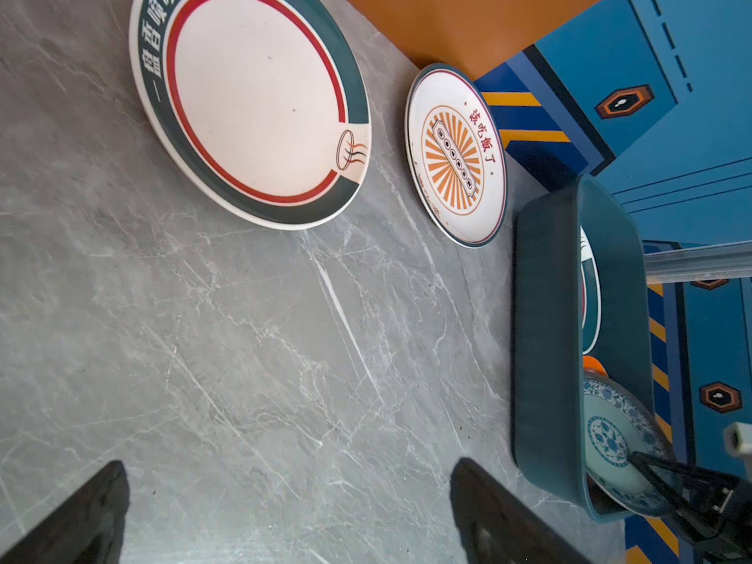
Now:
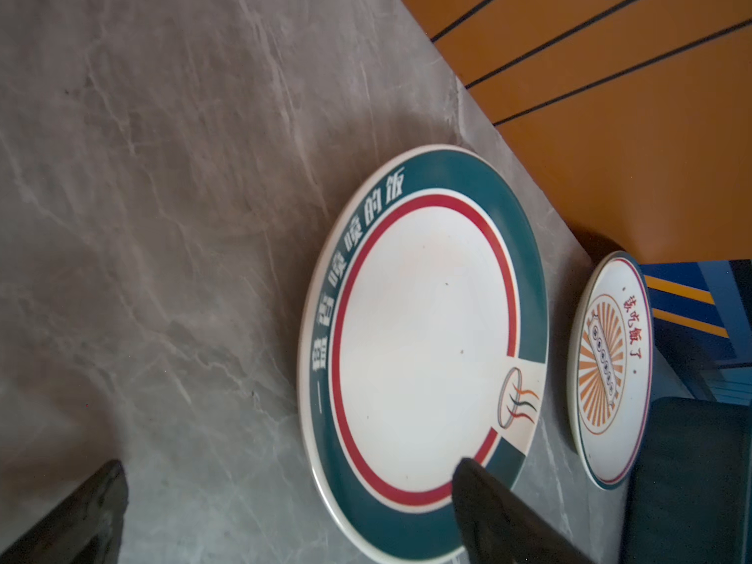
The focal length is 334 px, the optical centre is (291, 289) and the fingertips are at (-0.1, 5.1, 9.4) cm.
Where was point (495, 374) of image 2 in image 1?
[330, 134]
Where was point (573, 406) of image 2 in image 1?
[422, 181]
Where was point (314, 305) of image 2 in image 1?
[136, 24]
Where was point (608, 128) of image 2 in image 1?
out of view
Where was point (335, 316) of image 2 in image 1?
[164, 48]
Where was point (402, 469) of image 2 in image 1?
[251, 176]
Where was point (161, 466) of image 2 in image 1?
[51, 125]
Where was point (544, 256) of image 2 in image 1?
[375, 65]
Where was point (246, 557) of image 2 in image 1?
[128, 205]
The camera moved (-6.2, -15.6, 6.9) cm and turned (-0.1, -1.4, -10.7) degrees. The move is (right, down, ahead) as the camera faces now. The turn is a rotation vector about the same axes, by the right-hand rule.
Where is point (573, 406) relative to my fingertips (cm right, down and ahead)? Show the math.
Match in image 1: (422, 181)
Lens distortion: small
Corrected for the turn = (422, 181) rotated by (0.1, 1.4, 10.7) degrees = (450, 206)
Parallax in y = 206 - 406 = -200 px
Pixels from centre = 206 - 289 = -83 px
Depth = (focal length * move down - pixels from centre * move ahead) / parallax = (334 * (-15.6) - (-83) * 6.9) / (-200) = (-5210.4 - (-572.7)) / (-200) = -4637.7 / (-200) = 23.2 cm
Right of the camera: about 19.7 cm
Down from the camera: about 7.6 cm
From the fingertips = (right, down, depth) - fingertips = (19.7, 7.6, 23.2) - (-0.1, 5.1, 9.4) = (19.8, 2.5, 13.8) cm
Is that point where the fingertips would close? no
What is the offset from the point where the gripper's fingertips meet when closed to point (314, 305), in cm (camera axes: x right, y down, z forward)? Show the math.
Match in image 1: (136, 24)
Lens distortion: small, but non-square pixels can throw off triangulation
Depth by eye: about 11.5 cm
Right of the camera = (x - centre x) * depth / focal length = (314 - 291) * 11.5 / 334 = 0.8 cm
Down from the camera = (y - centre y) * depth / focal length = (305 - 289) * 11.5 / 334 = 0.6 cm
From the fingertips = (right, down, depth) - fingertips = (0.8, 0.6, 11.5) - (-0.1, 5.1, 9.4) = (0.9, -4.5, 2.1) cm
Is that point where the fingertips would close? no
